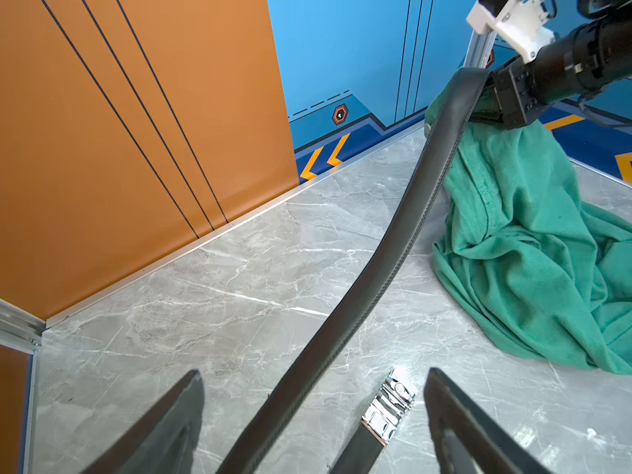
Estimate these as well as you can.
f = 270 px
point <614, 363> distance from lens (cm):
32
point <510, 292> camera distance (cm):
38
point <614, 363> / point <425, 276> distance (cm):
24
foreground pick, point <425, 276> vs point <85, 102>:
point <85, 102>
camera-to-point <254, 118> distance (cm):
52
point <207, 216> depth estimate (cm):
59
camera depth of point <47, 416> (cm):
41
